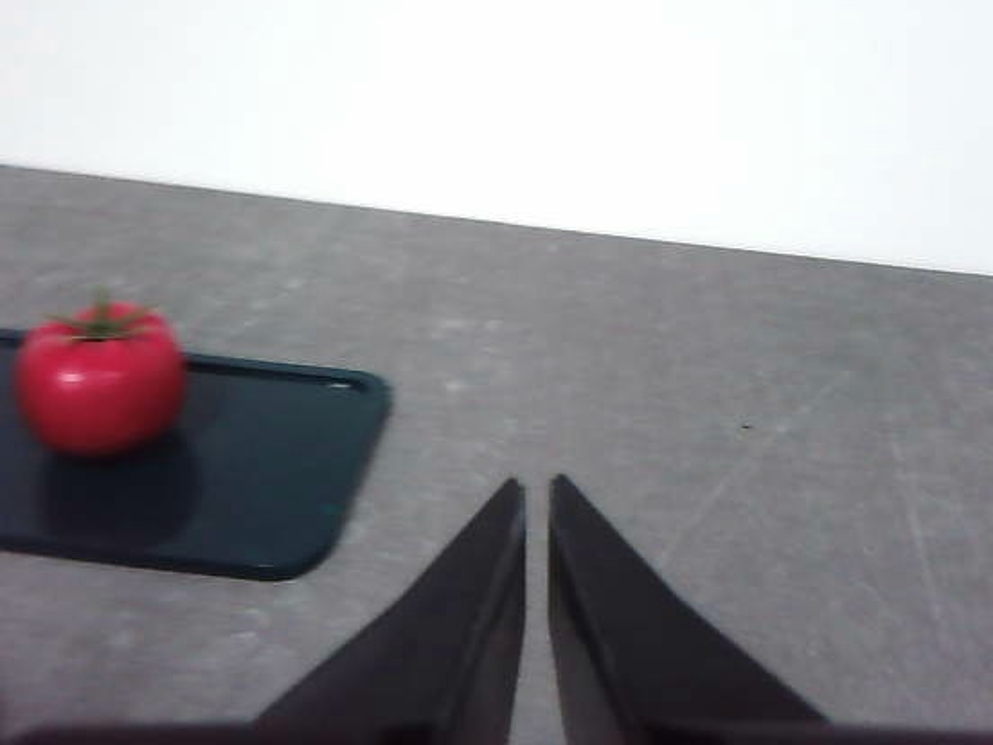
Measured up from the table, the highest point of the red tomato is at sixty-eight millimetres.
